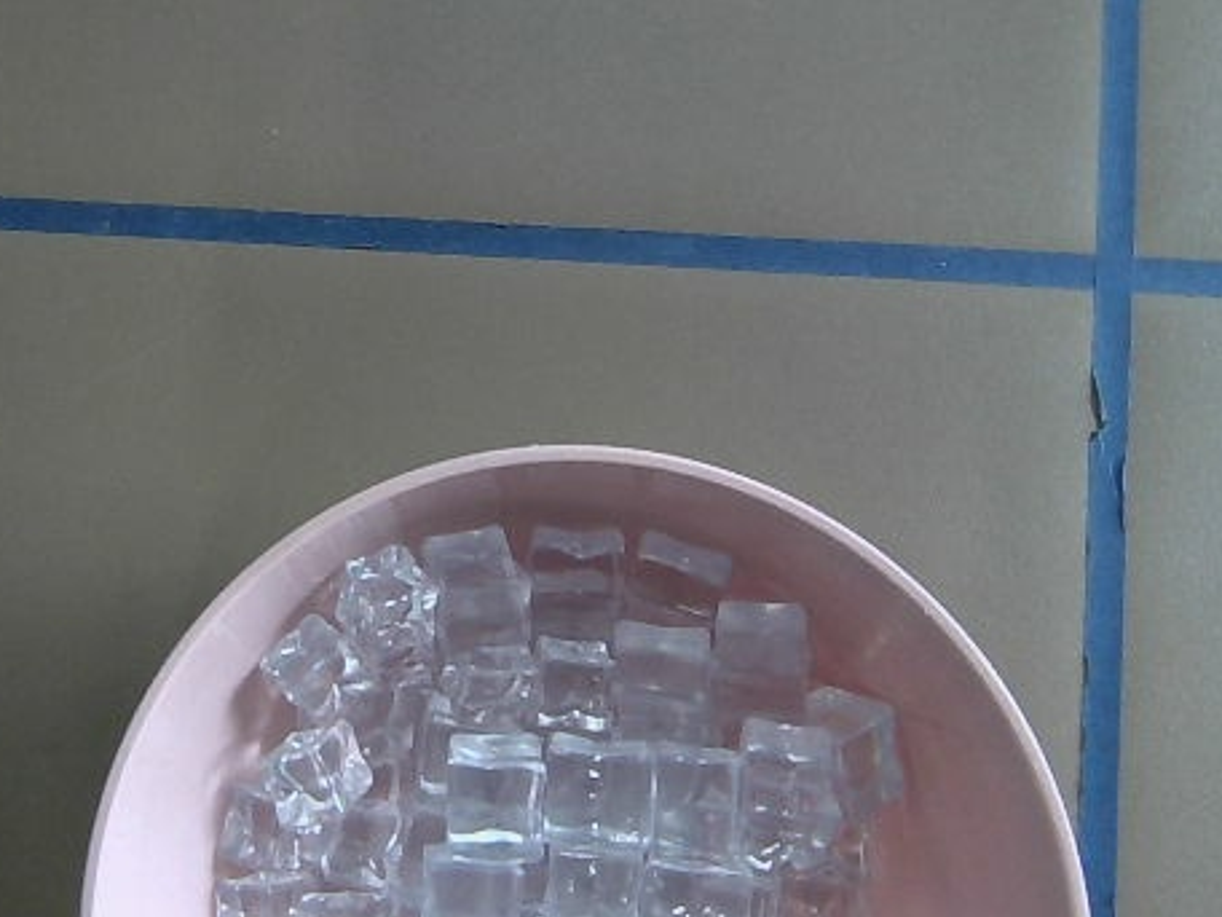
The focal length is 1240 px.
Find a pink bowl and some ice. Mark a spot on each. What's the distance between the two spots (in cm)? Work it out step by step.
Pink bowl: at (982, 894), depth ≈ 27.4 cm
Ice: at (596, 778), depth ≈ 29.2 cm
Difference across the image ≈ 8.5 cm
Depth difference = 29.2 − 27.4 = 1.8 cm
Straight-line distance = √(difference across the image² + depth difference²) = √(8.5² + 1.8²) = 8.7 cm
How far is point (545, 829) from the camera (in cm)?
29.3
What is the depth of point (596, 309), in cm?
35.8
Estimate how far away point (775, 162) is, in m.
0.36
